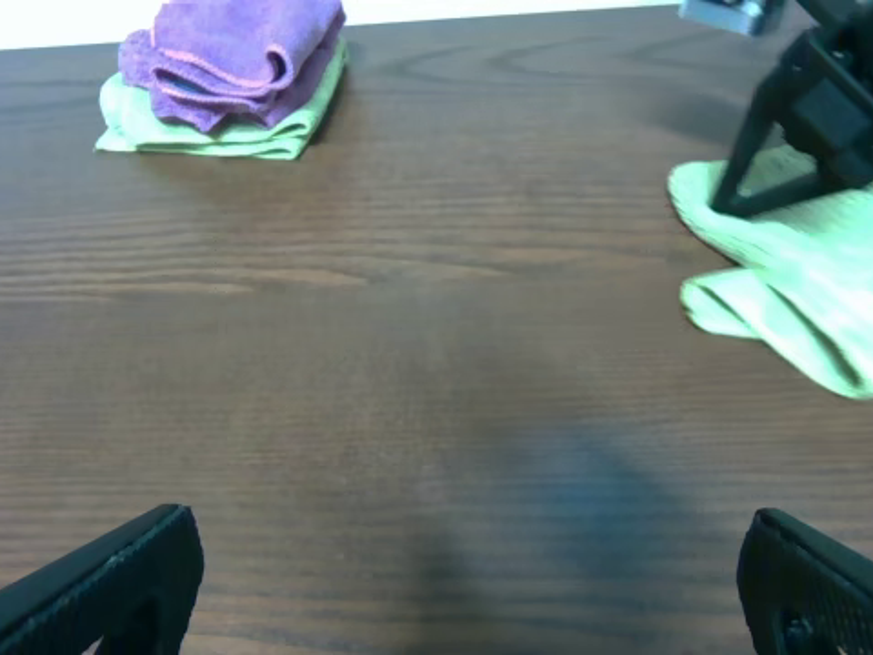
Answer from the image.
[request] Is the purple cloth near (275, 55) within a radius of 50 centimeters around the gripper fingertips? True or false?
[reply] True
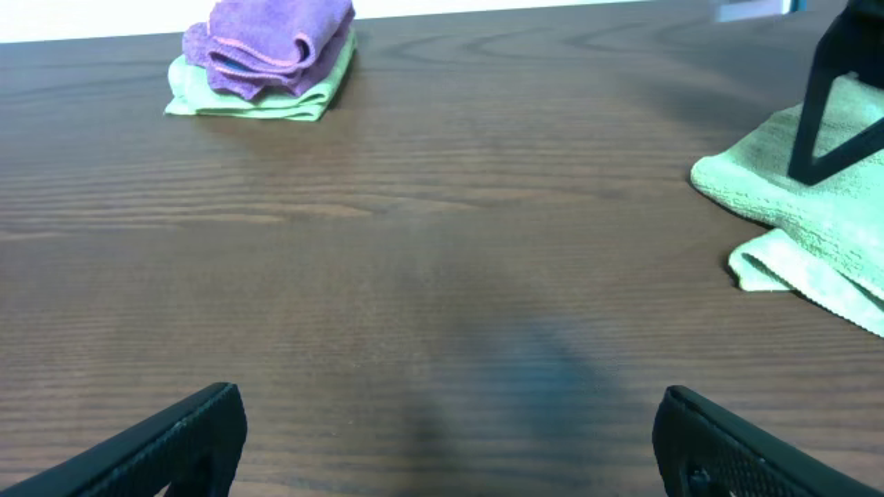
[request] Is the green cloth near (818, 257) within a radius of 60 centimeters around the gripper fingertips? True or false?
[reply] True
